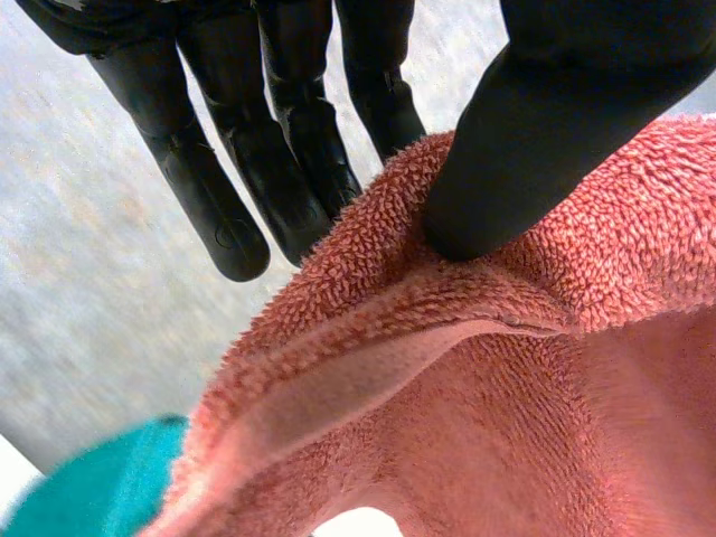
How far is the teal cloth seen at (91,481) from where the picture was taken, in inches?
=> The camera is 14.3 in from the teal cloth seen at (91,481).
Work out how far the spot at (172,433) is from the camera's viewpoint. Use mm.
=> The spot at (172,433) sits about 407 mm away.
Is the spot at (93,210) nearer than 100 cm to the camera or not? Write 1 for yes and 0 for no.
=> 1
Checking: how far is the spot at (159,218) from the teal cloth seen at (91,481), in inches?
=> I'd say 15.3 in.
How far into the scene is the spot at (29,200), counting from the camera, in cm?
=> Its depth is about 59.1 cm.
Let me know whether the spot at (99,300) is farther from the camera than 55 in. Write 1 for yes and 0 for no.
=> 0
